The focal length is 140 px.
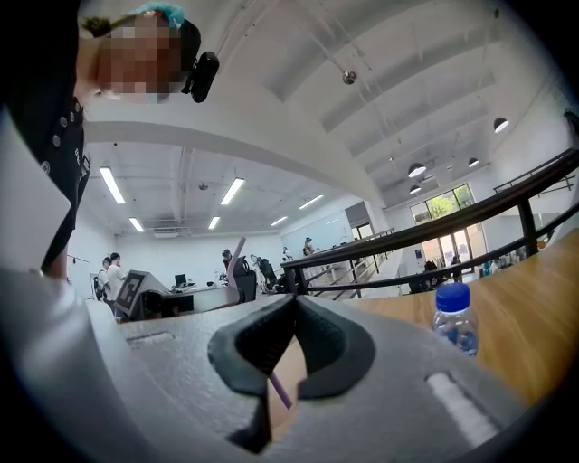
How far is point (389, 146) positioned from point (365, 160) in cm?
98.8

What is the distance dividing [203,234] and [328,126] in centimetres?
648.2

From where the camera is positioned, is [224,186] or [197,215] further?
[197,215]

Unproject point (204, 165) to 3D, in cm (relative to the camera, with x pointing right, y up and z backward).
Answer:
(-224.5, 165.5, -300.4)

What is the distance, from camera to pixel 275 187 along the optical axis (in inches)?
194.33

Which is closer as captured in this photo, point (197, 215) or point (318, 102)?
point (318, 102)

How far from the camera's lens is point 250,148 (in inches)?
51.68

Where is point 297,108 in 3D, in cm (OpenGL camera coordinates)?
(13.0, 252.5, -233.4)

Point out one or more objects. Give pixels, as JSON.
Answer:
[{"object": "straw", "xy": [237, 256]}, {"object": "bottle", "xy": [453, 318]}]

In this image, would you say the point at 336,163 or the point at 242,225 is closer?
the point at 336,163

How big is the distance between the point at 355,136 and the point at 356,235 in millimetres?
3589

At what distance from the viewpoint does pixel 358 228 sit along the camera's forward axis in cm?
518.6

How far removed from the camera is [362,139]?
3.512 meters

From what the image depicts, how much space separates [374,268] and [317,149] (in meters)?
2.963

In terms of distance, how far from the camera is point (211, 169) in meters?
3.252

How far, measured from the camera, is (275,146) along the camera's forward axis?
4.940 ft

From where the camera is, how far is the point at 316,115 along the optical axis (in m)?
2.657

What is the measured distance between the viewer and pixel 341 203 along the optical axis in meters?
5.555
